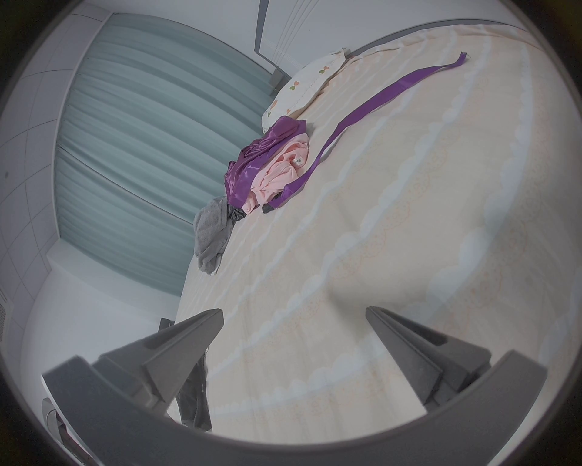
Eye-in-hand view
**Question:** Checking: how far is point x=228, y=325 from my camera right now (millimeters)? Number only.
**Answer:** 248

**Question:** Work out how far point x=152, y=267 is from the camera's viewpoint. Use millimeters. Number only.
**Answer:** 1821

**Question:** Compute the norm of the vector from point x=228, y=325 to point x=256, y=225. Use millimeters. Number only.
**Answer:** 206

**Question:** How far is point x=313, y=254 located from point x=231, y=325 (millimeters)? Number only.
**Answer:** 203

